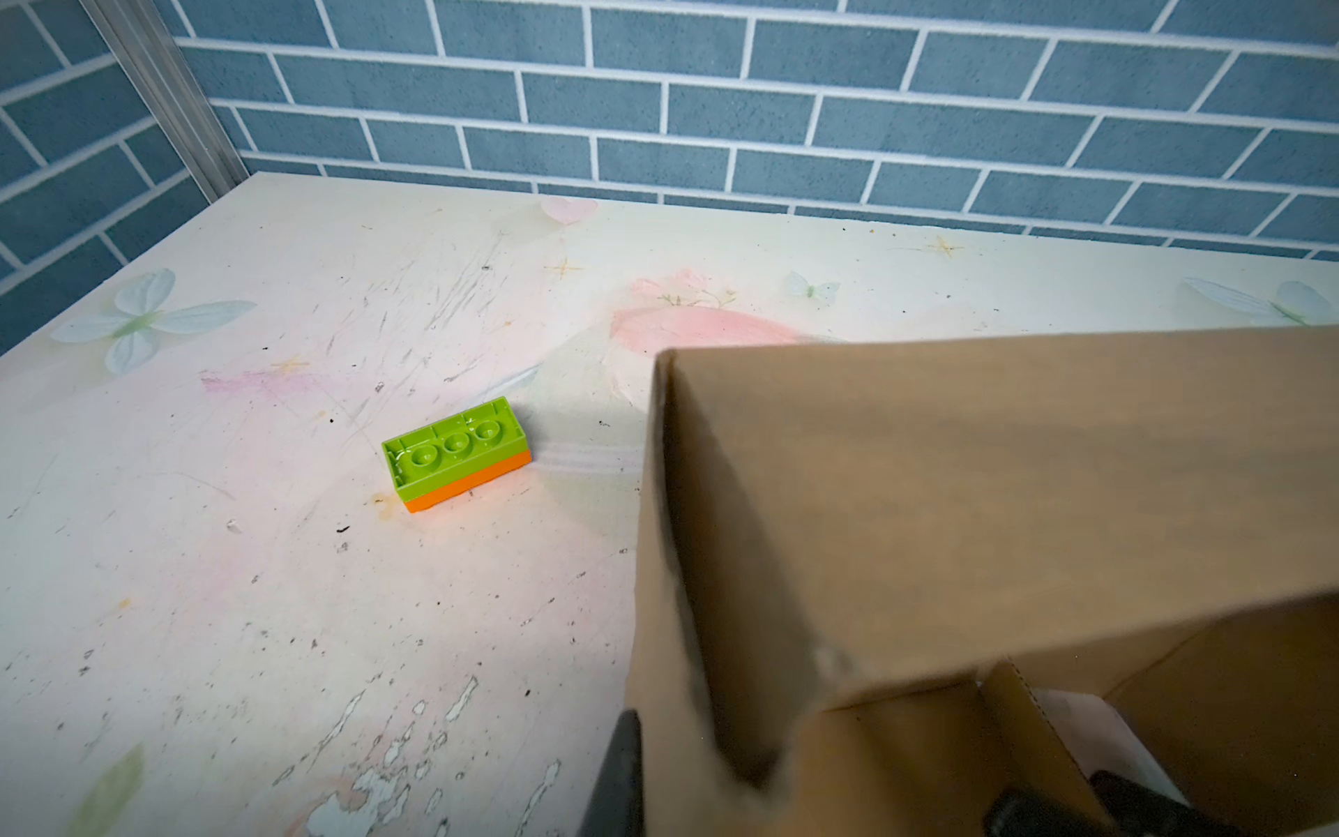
true distance the orange underside at column 518, row 460 to the green-and-orange toy brick at column 467, row 448 (millimetres) = 26
the green-and-orange toy brick grip opening (millimetres) = 38
depth at the green-and-orange toy brick (millimetres) = 243
